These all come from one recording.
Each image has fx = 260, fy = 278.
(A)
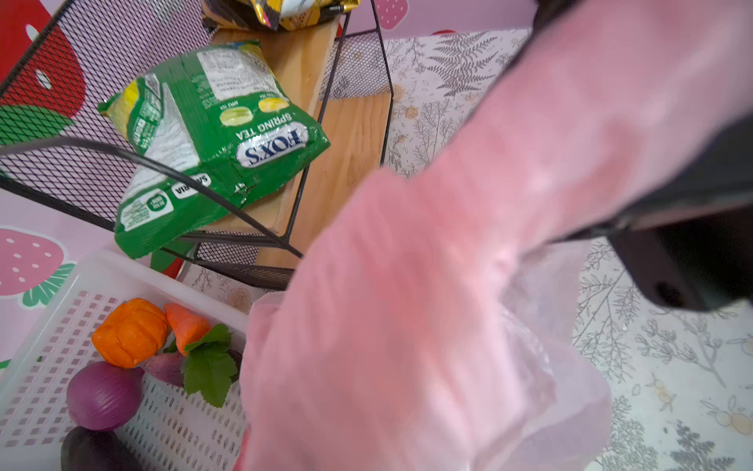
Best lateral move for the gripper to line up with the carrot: left.
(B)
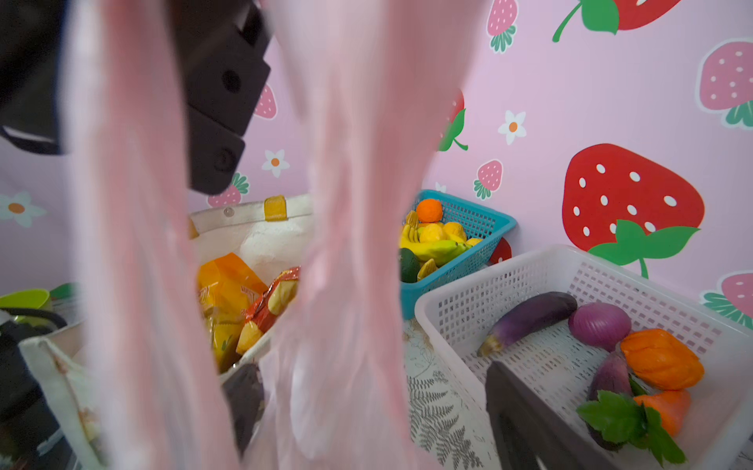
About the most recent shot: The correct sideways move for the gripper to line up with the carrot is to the right.
